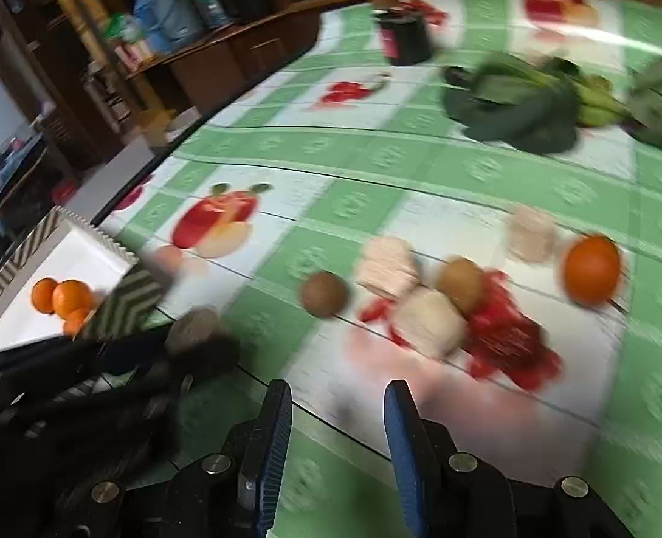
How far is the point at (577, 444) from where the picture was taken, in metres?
approximately 0.108 m

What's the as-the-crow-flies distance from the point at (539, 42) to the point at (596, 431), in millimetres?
approximately 403 mm

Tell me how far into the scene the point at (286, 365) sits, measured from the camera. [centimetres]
approximately 17.4 cm

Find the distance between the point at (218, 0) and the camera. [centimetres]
approximately 123.3 cm

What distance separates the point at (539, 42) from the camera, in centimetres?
approximately 31.7 cm

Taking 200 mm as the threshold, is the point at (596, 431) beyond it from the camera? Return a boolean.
false

